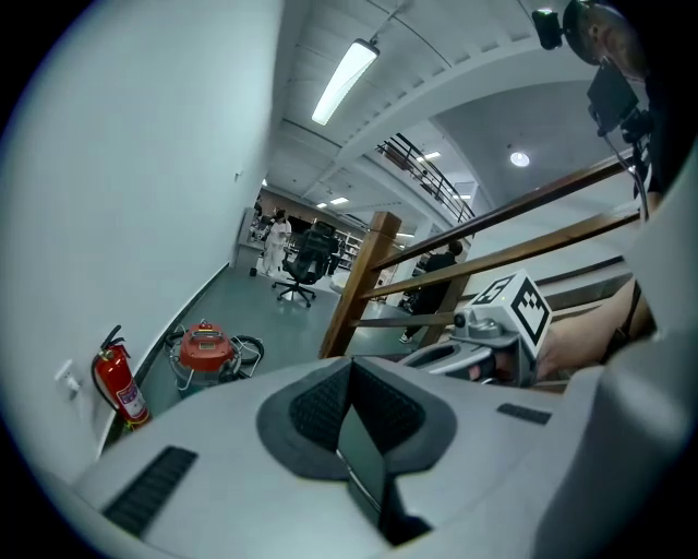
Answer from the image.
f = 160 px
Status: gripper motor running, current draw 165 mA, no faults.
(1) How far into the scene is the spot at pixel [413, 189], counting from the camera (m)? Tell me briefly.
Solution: 3.13m or so.
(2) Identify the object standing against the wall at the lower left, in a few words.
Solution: A fire extinguisher
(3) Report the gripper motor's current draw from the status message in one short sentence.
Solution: The gripper motor is drawing 165 mA.
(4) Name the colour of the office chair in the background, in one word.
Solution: Black
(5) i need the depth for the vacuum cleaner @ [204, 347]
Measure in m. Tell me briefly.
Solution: That's 0.49m.
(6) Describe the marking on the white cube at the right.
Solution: The white cube has black-and-white square marker patterns on its faces.
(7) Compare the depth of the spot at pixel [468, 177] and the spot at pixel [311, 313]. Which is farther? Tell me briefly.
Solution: The spot at pixel [468, 177] is more distant.
